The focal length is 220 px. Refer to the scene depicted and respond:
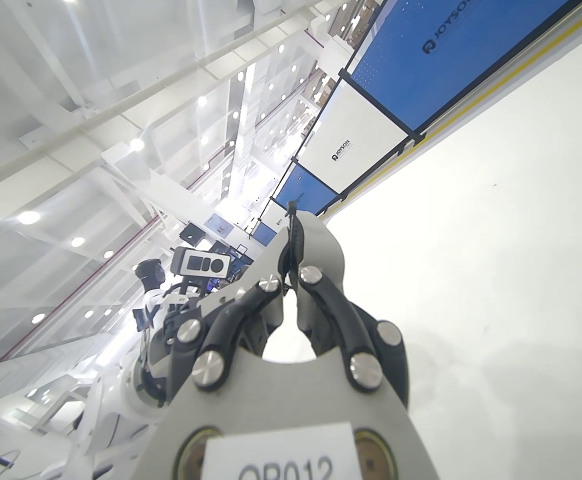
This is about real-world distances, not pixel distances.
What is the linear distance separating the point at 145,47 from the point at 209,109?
2.089m

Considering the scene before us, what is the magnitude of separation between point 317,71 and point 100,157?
780.2 cm

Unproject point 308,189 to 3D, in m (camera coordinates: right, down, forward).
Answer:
(0.264, -0.704, 3.598)

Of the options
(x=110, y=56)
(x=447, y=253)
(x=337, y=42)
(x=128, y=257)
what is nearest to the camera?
(x=447, y=253)

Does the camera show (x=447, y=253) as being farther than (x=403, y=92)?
No

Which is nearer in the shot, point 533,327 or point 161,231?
point 533,327

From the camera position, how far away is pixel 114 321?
6994 millimetres

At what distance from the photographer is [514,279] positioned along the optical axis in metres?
0.171

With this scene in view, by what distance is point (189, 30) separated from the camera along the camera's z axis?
572.0 centimetres

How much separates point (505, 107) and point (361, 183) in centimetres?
289.8

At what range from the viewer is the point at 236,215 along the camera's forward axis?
7816mm

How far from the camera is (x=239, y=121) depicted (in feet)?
25.217

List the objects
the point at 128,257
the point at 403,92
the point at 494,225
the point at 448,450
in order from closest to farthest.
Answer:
the point at 448,450 → the point at 494,225 → the point at 403,92 → the point at 128,257

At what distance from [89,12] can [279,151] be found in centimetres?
543.2

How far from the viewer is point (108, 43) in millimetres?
4455

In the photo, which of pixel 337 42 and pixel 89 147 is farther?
pixel 337 42

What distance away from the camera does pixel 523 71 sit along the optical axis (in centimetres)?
139.4

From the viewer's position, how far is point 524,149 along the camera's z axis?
0.799ft

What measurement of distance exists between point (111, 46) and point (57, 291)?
22.072 ft

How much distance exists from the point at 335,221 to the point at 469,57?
6.691ft

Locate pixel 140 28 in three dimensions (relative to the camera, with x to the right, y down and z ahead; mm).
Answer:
(-3684, -4789, 4781)

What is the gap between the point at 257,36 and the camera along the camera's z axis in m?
7.054

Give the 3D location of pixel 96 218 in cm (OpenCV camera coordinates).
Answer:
(-579.5, -31.8, 585.1)
